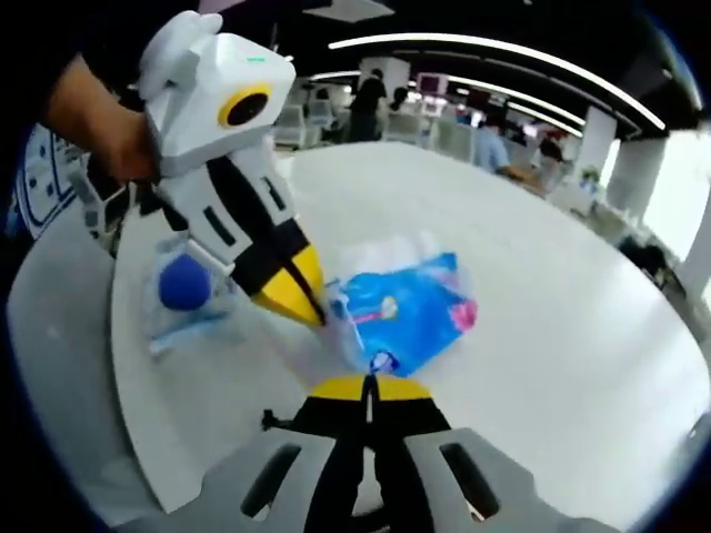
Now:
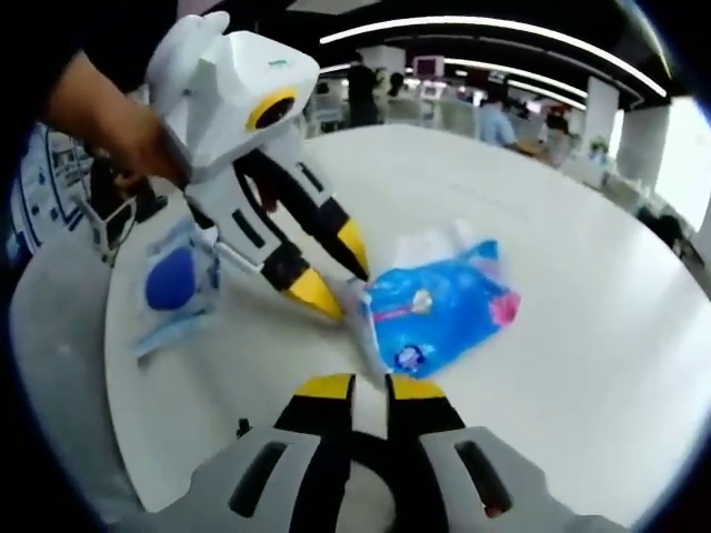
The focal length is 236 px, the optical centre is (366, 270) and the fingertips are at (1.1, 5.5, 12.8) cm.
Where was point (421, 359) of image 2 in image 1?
[395, 363]
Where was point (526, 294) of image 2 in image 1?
[483, 304]
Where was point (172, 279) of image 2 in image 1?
[187, 280]
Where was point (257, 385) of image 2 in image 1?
[267, 387]
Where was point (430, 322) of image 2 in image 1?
[397, 327]
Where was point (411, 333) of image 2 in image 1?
[381, 338]
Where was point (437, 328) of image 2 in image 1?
[403, 333]
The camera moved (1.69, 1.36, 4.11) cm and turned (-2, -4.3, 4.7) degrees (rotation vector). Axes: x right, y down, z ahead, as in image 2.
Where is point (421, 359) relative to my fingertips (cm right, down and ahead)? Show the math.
Same point in image 1: (395, 363)
Lens distortion: small
Without the rotation = (395, 363) rotated by (2, 4.3, -4.7) degrees = (420, 351)
Parallax in y = 351 − 359 = -8 px, too small to triangulate
Depth ≈ 14.1 cm
Right of the camera ≈ 3.5 cm
Down from the camera ≈ 5.7 cm
From the fingertips = (right, down, depth) − fingertips = (3.5, 5.7, 14.1) − (1.1, 5.5, 12.8) = (2.4, 0.2, 1.3) cm
Between the fingers? maybe
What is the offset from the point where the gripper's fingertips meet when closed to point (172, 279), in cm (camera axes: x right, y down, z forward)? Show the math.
Same point in image 1: (187, 280)
Lens distortion: too large to triangulate
Depth ≈ 19.9 cm
Right of the camera ≈ -21.9 cm
Down from the camera ≈ 1.0 cm
From the fingertips = (right, down, depth) − fingertips = (-21.9, 1.0, 19.9) − (1.1, 5.5, 12.8) = (-23.0, -4.5, 7.1) cm
Between the fingers? no
